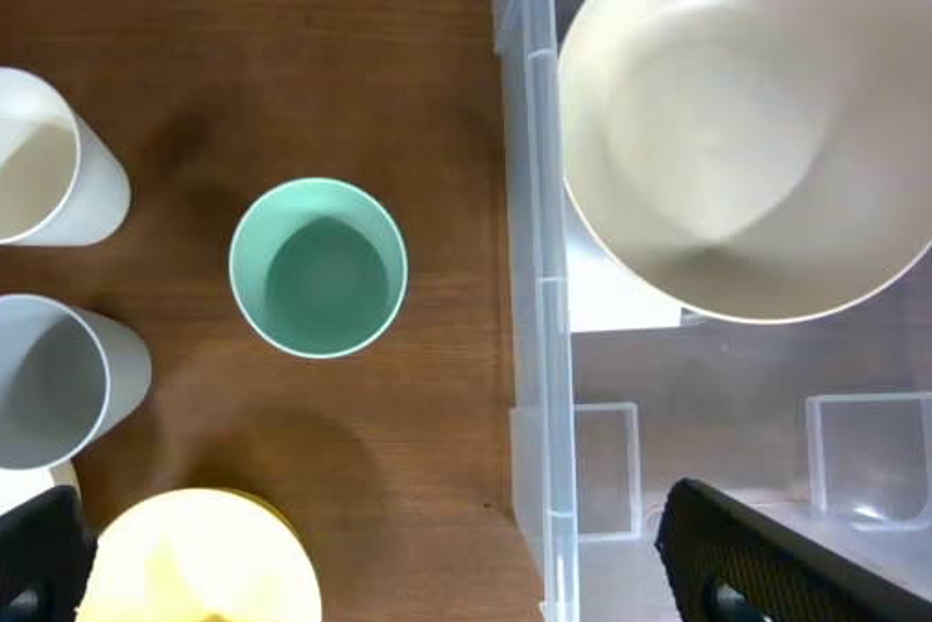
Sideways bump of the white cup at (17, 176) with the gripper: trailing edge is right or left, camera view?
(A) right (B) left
(A)

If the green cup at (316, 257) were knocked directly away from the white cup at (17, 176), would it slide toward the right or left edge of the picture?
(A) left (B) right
(B)

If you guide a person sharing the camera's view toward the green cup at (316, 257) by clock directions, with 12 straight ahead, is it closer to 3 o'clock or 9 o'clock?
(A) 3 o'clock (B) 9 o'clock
(B)

